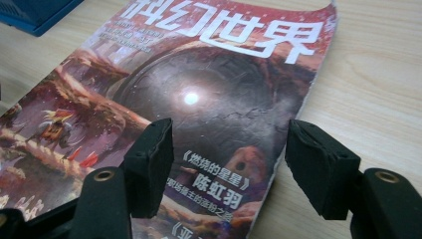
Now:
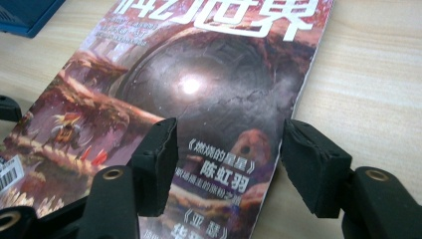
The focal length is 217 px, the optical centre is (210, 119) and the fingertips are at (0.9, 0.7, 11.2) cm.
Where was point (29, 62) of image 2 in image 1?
[30, 62]
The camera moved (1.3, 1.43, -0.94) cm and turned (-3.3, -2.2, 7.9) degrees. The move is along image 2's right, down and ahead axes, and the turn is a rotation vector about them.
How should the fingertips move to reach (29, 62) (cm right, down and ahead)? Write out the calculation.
Match in image 1: (30, 62)
Lens distortion: small
With the camera's turn undone = (30, 62) rotated by (3.3, 2.2, -7.9) degrees = (35, 75)
Shift in y = 75 - 62 = 13 px
Pixels from centre = 75 - 119 = -44 px
Depth = (focal length * move down - pixels from centre * move ahead) / shift = (217 * 1.43 - (-44) * (-0.94)) / 13 = (310.31 - 41.36) / 13 = 268.95 / 13 = 20.7 cm
Right of the camera: about -17.5 cm
Down from the camera: about -5.5 cm
Offset = (right, down, depth) - fingertips = (-17.5, -5.5, 20.7) - (0.9, 0.7, 11.2) = (-18.4, -6.2, 9.5) cm
Would closing now pinch that exact spot? no
